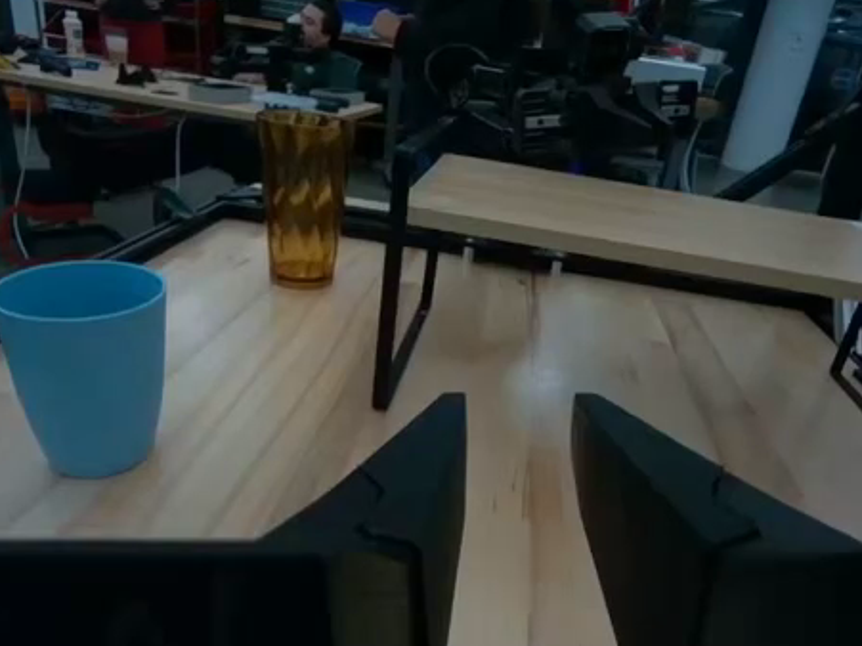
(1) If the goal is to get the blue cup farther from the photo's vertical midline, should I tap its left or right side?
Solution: Right.
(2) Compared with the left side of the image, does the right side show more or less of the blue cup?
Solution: Less.
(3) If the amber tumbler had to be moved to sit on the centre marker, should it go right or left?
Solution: Right.
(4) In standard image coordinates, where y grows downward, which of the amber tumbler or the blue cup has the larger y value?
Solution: The blue cup.
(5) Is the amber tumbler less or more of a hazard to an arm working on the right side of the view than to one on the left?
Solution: Less.
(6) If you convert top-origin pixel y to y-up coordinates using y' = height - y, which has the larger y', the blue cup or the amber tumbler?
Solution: The amber tumbler.
